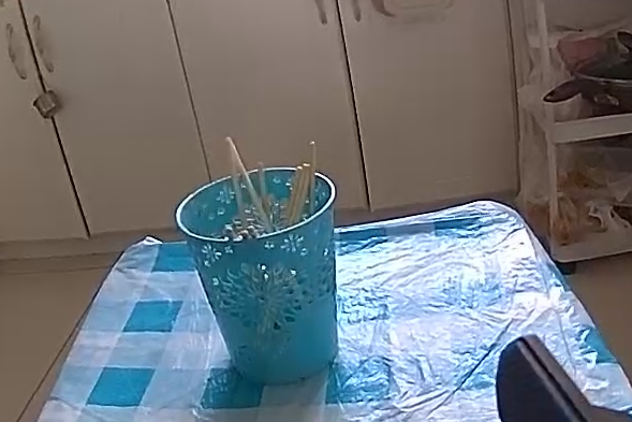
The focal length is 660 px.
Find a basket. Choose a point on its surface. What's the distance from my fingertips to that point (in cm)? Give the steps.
Where the fingertips would meet: at (235, 346), depth ≈ 12.9 cm
Basket: at (268, 286), depth ≈ 51.3 cm
Ahead = object depth - fingertip depth = 51.3 - 12.9 = 38.4 cm
Right of the fingertips ≈ 3.0 cm
Down from the fingertips ≈ 5.9 cm
Distance = sqrt(ahead^2 + right^2 + down^2) = sqrt(38.4^2 + 3.0^2 + 5.9^2) = 39.0 cm
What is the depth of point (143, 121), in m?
1.57
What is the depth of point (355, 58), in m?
1.41
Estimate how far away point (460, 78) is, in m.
1.38
